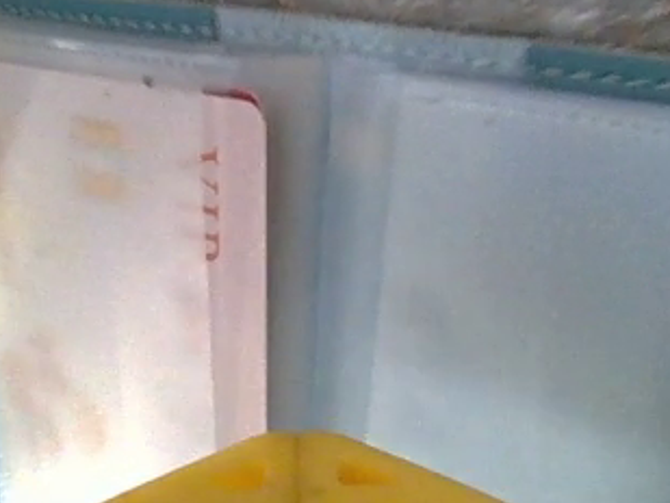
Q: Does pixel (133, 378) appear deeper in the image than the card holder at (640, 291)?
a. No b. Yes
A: b
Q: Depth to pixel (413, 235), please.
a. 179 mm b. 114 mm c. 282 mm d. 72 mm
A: b
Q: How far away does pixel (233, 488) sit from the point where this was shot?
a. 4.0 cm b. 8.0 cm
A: b
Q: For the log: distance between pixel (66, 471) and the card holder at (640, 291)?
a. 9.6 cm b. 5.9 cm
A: a
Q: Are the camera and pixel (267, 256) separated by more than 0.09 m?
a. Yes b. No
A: a
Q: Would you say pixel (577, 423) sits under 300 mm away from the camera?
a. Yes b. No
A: a
